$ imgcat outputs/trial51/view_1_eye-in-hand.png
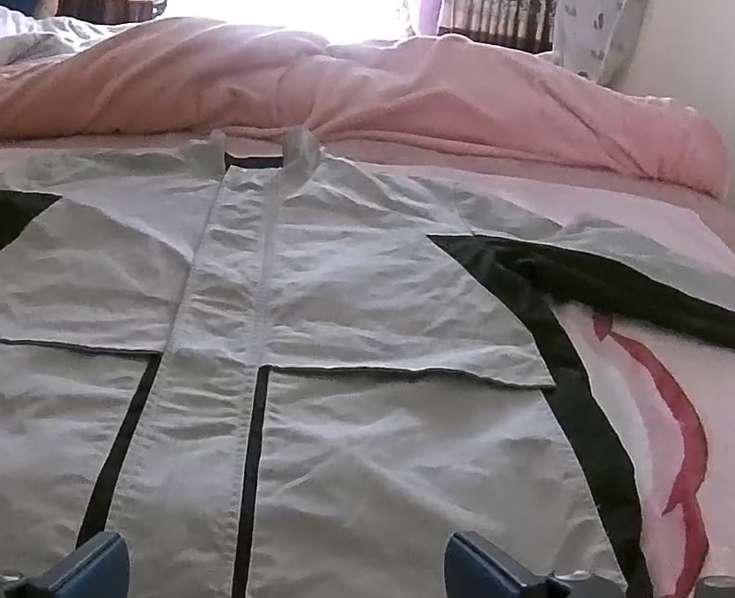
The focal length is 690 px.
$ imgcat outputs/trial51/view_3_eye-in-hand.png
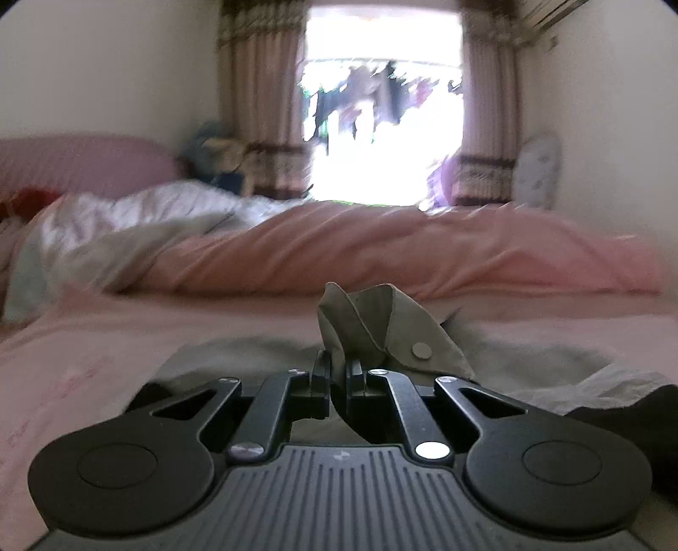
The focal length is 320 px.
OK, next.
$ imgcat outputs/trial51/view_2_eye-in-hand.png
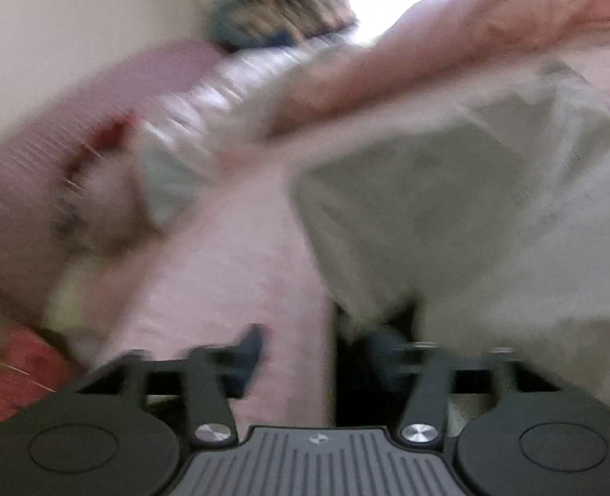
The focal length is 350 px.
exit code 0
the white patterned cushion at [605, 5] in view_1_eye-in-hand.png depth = 100 inches
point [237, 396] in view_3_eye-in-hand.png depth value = 3 inches
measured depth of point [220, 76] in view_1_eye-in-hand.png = 39 inches
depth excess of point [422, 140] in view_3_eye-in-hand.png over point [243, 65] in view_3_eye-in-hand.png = 28 inches
